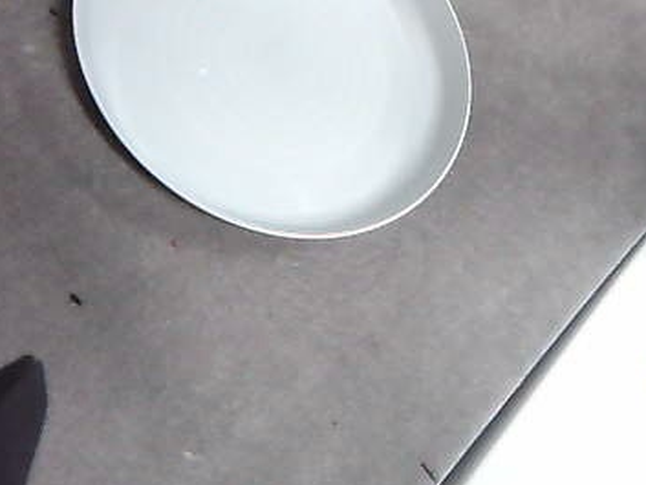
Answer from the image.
Looking at the spot at (387,451) and the spot at (460,158), the one further back is the spot at (460,158).
Measured from the camera, the spot at (231,429) is 33 cm away.
Going straight from the spot at (418,381) to the spot at (149,216) covers 14 cm.
Measured from the camera, the farther of the spot at (149,216) and the spot at (601,344) is the spot at (601,344).
